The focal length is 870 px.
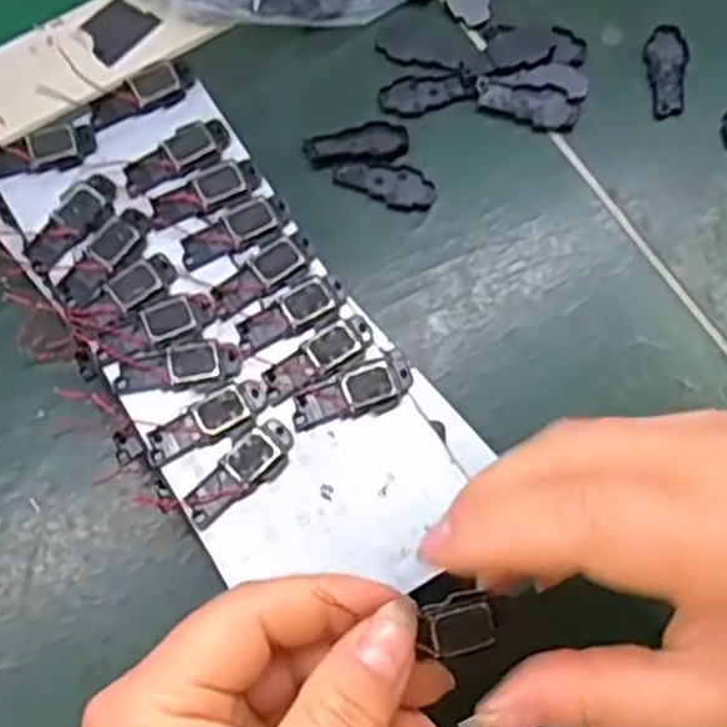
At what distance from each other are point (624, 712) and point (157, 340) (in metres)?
0.174

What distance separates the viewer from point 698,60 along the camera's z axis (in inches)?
13.87

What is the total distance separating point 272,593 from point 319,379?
0.088 meters

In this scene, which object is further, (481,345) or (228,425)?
(481,345)

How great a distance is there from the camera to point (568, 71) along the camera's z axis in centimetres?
34.4

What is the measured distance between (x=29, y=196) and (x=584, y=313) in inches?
7.83

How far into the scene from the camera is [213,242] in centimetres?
29.1

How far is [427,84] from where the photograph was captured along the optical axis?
0.347 metres

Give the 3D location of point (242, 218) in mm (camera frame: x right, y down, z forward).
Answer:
(-41, -48, 293)

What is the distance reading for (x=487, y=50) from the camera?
34.8 cm

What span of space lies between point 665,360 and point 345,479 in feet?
0.416

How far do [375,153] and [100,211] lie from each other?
0.345 ft

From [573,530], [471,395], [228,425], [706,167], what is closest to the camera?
[573,530]

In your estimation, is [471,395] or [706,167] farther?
[706,167]

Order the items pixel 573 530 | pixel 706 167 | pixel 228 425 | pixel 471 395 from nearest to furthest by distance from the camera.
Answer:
pixel 573 530 → pixel 228 425 → pixel 471 395 → pixel 706 167

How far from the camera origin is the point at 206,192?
29.6cm

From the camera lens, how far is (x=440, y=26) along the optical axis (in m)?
0.354

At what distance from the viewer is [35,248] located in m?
0.290

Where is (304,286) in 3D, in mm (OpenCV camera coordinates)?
(-19, -25, 285)

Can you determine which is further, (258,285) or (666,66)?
(666,66)

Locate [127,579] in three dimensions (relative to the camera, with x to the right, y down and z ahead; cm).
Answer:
(-7.8, 7.1, 28.1)

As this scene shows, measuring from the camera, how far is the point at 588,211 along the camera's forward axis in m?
0.330

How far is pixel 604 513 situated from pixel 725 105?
23.3cm
